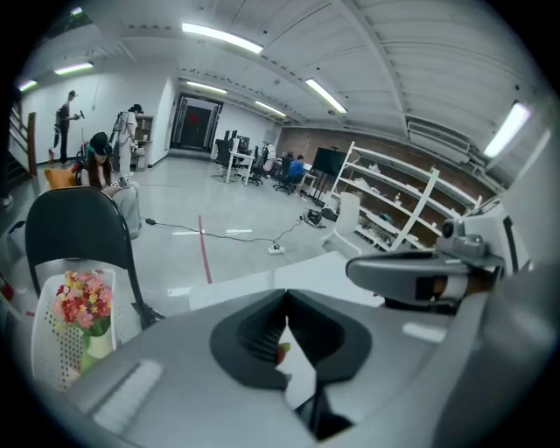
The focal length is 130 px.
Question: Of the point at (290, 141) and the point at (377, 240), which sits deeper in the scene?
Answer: The point at (290, 141) is further.

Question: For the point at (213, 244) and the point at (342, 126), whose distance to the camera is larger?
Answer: Farther: the point at (342, 126)

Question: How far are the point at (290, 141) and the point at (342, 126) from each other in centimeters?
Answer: Roughly 251 cm.

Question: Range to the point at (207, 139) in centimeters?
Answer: Maybe 477 cm.

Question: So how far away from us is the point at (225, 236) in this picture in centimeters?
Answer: The point at (225, 236) sits about 137 cm away.

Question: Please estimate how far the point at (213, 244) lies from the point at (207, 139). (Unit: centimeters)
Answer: Roughly 594 cm.

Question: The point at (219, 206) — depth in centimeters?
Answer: Roughly 188 cm.

